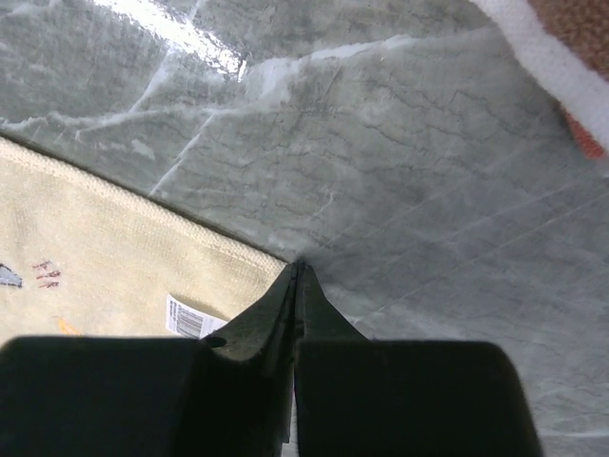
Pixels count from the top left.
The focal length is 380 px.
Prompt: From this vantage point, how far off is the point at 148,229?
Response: 6.0 in

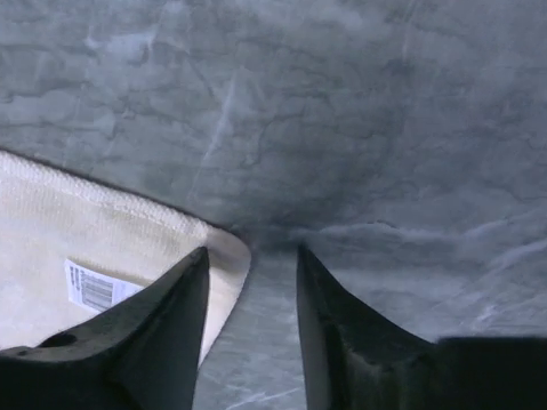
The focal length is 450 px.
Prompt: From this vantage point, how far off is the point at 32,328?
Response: 8.3 in

